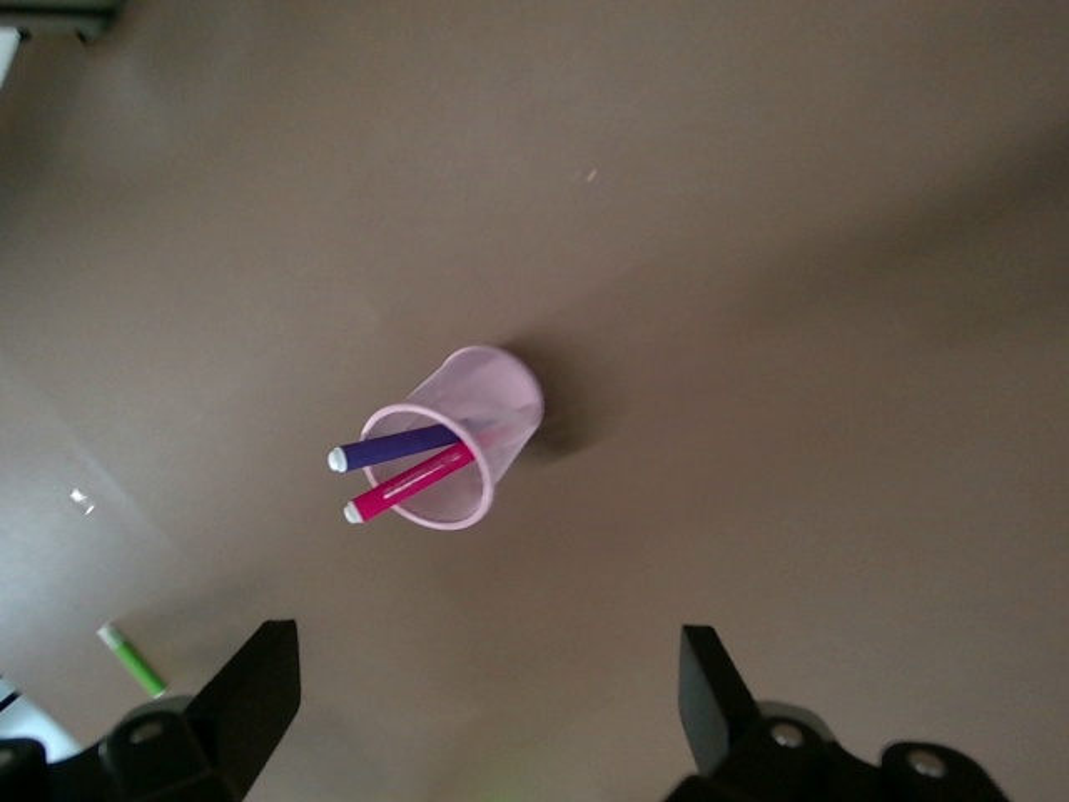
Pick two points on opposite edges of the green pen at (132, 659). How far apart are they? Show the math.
Real size ~ 12.6 cm
Endpoints: (103, 626), (162, 694)
Apparent size = sqrt((162 - 103)**2 + (694 - 626)**2) = 90 px
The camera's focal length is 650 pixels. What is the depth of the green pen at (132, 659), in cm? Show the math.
Depth = focal length * real size / apparent size = 650 * 12.6 / 90 = 91.0 cm
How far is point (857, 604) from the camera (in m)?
0.43
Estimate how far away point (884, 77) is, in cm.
29.8
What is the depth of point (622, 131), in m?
0.35
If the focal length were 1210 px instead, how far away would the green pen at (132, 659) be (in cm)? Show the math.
Depth = focal length * real size / apparent size = 1210 * 12.6 / 90 = 169.4 cm
